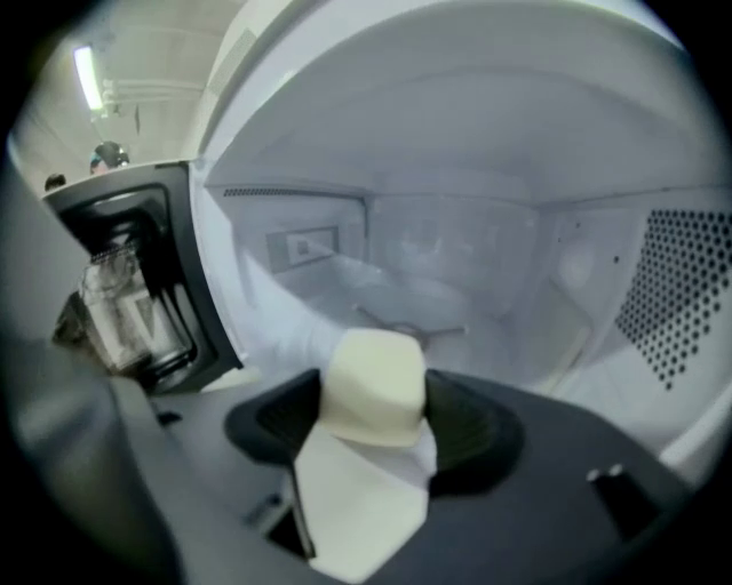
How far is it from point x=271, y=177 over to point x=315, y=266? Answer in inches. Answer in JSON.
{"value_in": 5.8}

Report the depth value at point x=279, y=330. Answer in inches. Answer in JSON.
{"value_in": 7.6}

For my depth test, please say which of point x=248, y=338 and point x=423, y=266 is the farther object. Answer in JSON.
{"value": "point x=423, y=266"}

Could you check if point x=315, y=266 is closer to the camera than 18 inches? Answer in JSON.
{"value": true}

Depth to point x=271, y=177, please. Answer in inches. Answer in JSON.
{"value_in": 5.7}

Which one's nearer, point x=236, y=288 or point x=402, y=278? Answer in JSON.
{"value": "point x=236, y=288"}

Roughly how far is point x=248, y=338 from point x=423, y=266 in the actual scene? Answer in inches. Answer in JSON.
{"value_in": 11.3}

